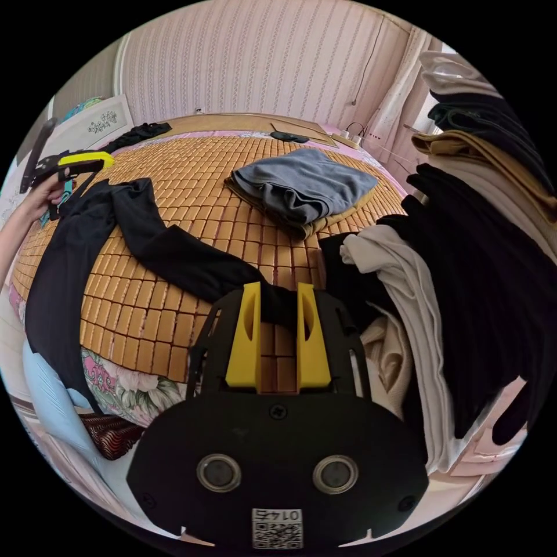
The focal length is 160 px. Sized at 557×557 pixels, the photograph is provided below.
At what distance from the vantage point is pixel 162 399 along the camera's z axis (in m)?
0.12

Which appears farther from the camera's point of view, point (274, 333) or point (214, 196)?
point (214, 196)

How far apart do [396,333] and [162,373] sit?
0.21m

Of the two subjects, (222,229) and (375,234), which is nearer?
(375,234)

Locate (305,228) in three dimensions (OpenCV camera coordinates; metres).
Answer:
(0.038, -0.075, 0.213)

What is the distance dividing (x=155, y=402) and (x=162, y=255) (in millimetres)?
177

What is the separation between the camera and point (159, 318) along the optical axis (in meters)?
0.16

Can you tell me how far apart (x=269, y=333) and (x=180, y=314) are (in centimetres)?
10.3

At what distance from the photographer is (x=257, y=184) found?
0.852 feet

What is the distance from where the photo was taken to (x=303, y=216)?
193 mm

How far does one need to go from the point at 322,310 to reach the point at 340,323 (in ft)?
0.04

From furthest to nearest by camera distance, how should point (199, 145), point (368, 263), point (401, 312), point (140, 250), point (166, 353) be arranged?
point (199, 145), point (140, 250), point (166, 353), point (368, 263), point (401, 312)

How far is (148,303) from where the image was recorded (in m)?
0.16

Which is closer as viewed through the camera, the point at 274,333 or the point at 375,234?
the point at 375,234

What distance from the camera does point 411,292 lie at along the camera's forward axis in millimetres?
87

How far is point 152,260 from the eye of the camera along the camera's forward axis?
0.18m

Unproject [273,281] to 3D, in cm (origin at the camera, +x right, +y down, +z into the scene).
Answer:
(-0.5, -0.3, 20.1)

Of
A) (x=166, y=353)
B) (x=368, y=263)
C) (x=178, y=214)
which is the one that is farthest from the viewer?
(x=178, y=214)

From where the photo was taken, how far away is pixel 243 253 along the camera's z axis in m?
0.21

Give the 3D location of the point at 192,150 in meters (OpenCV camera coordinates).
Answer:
(-0.273, -0.425, 0.374)

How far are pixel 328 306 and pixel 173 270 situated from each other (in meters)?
0.18

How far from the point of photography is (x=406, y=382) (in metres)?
0.08

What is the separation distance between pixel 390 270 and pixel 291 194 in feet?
0.55
